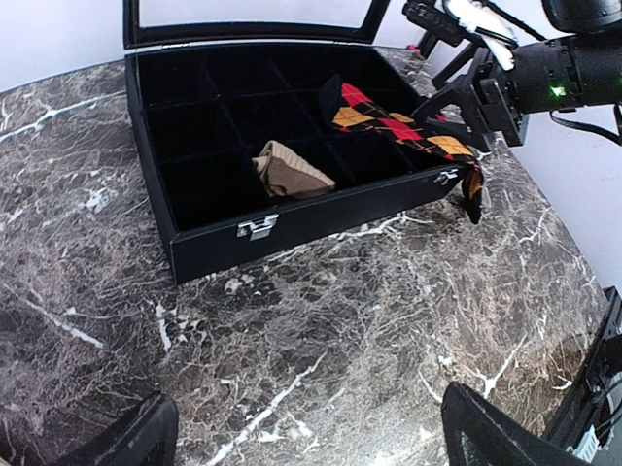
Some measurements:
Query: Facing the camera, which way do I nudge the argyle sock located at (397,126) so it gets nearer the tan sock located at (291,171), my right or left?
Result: right
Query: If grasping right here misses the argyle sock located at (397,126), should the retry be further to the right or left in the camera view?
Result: right
